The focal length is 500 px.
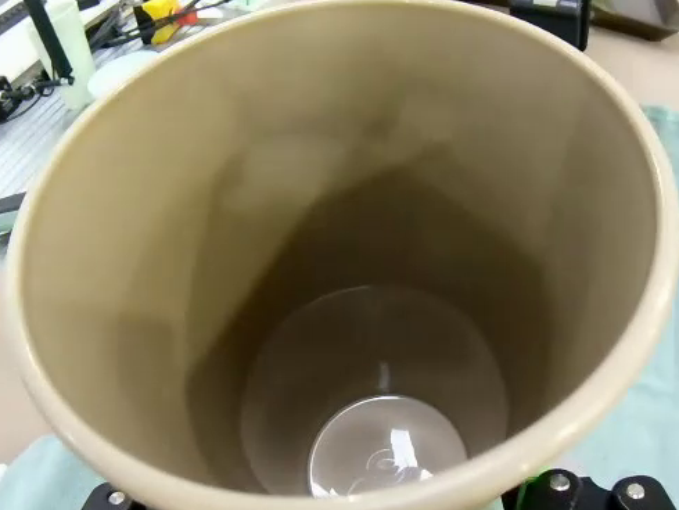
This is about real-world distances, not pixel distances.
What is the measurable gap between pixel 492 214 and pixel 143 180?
0.08 metres

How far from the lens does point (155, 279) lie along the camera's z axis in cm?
10.8

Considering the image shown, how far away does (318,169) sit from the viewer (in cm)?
12.6

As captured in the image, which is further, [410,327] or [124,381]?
[410,327]

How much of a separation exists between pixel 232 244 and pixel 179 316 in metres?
0.02

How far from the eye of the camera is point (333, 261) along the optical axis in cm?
14.4

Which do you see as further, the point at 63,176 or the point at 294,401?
the point at 294,401

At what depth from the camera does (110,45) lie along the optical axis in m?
0.78

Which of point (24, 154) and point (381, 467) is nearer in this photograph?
point (381, 467)

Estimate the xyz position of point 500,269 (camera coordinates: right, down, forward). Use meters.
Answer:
(0.040, 0.004, 0.122)

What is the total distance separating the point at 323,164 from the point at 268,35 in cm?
3.6

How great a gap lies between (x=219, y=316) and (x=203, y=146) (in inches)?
1.77

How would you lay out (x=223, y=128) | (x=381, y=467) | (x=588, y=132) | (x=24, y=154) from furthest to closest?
1. (x=24, y=154)
2. (x=381, y=467)
3. (x=223, y=128)
4. (x=588, y=132)

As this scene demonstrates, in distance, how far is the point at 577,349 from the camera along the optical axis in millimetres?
85

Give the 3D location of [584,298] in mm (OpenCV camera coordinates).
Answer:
(46, 8, 87)

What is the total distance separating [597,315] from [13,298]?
0.316ft

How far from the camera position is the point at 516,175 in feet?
0.34

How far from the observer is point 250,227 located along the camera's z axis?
127 millimetres

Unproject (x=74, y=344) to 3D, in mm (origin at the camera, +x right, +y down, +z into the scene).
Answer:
(-46, 15, 78)

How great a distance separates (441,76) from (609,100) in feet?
0.13

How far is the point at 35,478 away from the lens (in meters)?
0.19

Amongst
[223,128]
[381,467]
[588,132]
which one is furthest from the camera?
[381,467]

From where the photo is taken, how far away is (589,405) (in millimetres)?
49
